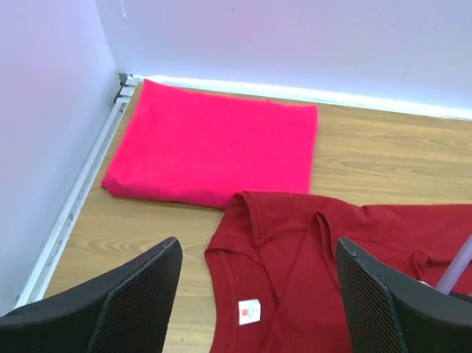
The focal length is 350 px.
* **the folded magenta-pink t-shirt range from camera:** 19.6 inches
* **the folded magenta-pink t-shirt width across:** 10.5 inches
